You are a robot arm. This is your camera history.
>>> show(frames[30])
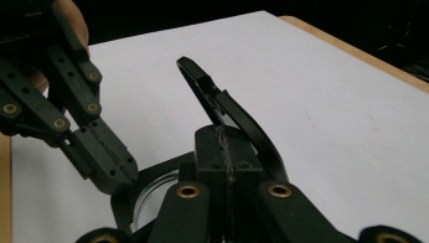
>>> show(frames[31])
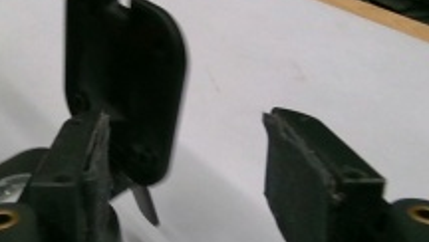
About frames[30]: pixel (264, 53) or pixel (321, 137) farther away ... pixel (264, 53)
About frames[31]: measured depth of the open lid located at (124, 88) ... 0.161 m
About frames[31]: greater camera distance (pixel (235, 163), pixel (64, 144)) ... pixel (235, 163)
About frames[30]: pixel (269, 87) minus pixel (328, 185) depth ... 0.118 m
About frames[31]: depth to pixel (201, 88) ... 0.362 m
